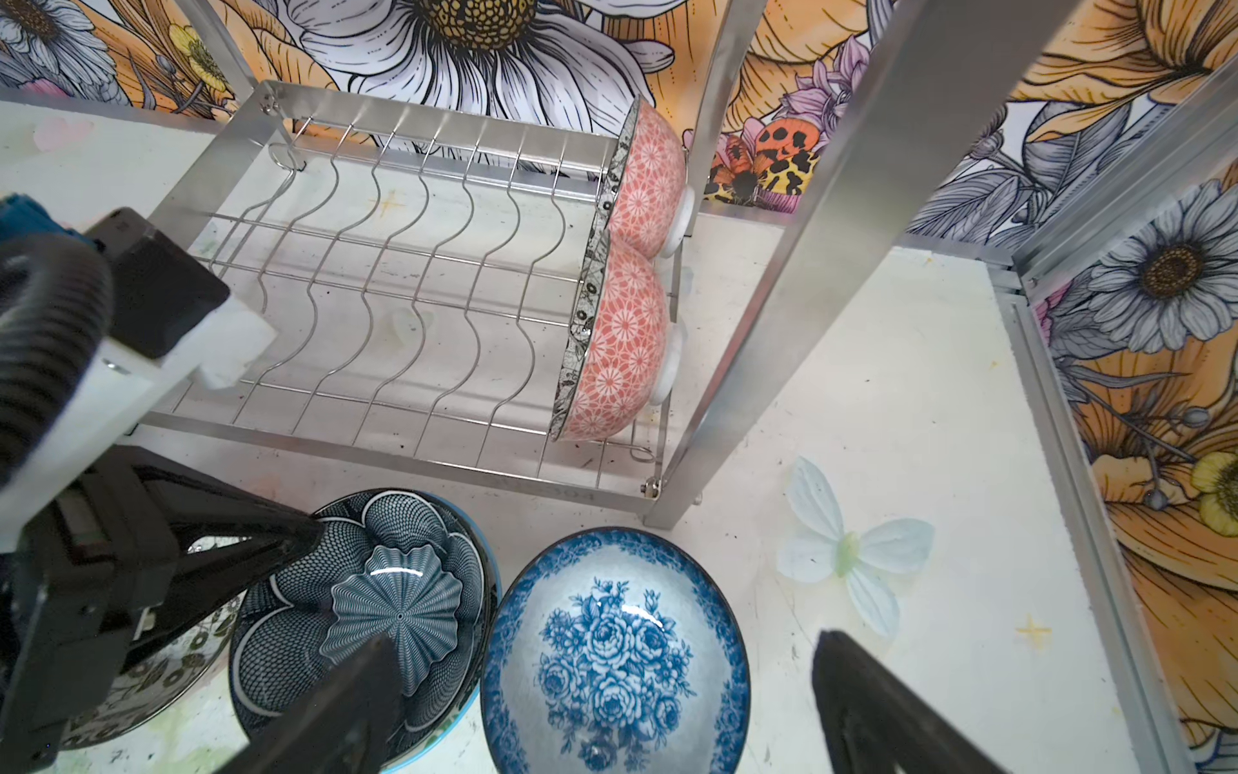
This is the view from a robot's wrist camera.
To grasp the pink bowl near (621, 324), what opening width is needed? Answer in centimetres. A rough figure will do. 5
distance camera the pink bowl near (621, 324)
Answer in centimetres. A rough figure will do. 20
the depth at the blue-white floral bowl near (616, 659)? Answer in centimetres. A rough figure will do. 24
